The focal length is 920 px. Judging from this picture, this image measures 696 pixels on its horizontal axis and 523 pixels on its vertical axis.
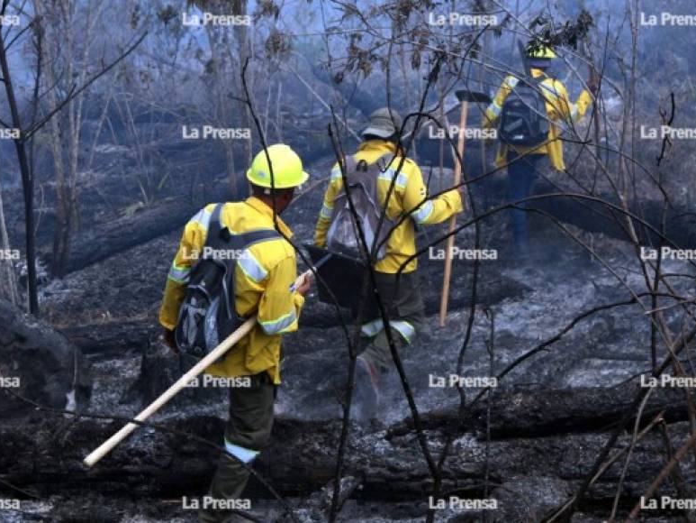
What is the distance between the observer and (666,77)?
11.6 meters

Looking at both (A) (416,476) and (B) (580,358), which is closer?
(A) (416,476)

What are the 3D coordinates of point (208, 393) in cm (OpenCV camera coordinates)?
(-87, 83, 574)

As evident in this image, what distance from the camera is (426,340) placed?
6938 millimetres

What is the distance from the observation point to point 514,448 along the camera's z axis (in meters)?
4.25

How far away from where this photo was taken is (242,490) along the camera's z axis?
168 inches

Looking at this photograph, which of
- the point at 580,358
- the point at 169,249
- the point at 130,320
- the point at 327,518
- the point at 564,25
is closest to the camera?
the point at 327,518

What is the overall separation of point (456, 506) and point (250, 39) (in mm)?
5692

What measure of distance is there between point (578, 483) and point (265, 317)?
5.19 feet

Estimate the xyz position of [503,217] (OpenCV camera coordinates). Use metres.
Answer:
(1.48, -0.42, 8.79)

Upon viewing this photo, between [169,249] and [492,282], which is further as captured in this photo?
[169,249]

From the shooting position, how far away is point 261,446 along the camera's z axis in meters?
4.30

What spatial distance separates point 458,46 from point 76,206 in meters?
5.26

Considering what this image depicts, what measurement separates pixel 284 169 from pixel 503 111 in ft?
12.4

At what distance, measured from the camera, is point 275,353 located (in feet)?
14.1

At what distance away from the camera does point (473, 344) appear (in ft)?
22.6

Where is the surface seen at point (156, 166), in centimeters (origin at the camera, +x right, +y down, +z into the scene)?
(-231, -114, 1102)

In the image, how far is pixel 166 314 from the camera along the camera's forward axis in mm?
4511

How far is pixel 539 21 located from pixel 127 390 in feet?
11.5

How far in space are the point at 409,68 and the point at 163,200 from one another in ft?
13.1

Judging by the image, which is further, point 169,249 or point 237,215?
point 169,249

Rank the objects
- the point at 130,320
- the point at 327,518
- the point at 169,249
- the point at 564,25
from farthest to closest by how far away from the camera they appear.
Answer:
the point at 169,249 > the point at 130,320 > the point at 564,25 > the point at 327,518

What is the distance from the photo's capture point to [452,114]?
1048 cm
